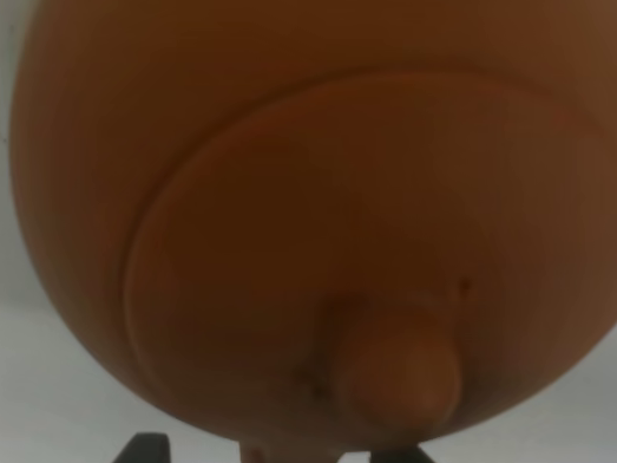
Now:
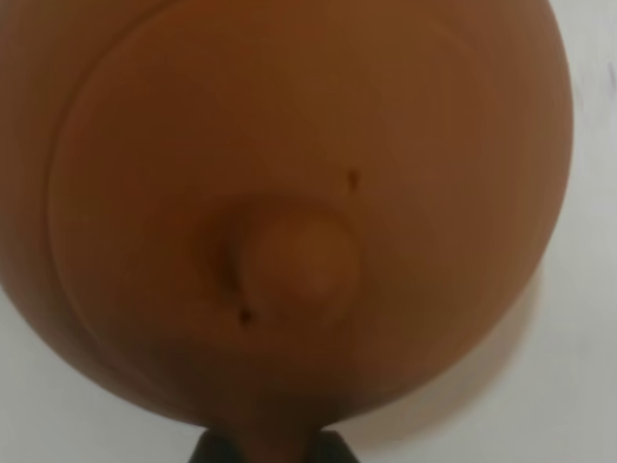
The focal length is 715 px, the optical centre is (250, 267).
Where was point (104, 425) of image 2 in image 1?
[29, 337]
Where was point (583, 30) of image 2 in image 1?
out of view
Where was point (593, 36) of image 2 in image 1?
out of view
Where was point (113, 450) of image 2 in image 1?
[47, 365]
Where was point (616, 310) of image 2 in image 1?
out of view
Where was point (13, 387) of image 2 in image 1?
out of view
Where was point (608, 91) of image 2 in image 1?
out of view
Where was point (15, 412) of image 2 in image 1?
out of view
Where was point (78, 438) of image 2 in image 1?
out of view
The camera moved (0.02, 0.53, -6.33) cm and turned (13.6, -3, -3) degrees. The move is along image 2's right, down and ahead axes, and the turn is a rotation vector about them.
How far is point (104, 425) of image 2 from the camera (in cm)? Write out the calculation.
Same point in image 1: (29, 337)
Lens distortion: small
With the camera's turn undone = (29, 337) rotated by (-13.6, 3, 3) degrees = (51, 502)
Parallax in y = 502 - 425 = 77 px
Pixels from centre = 502 - 267 = 235 px
Depth = (focal length × move down - pixels from centre × move ahead) / parallax = (715 × 0.53 - 235 × (-6.33)) / 77 = (378.95 - (-1487.55)) / 77 = 1866.5 / 77 = 24.2 cm
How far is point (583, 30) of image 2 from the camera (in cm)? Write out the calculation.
Same point in image 1: out of view, so can't triangulate
Estimated depth ≈ 17.7 cm
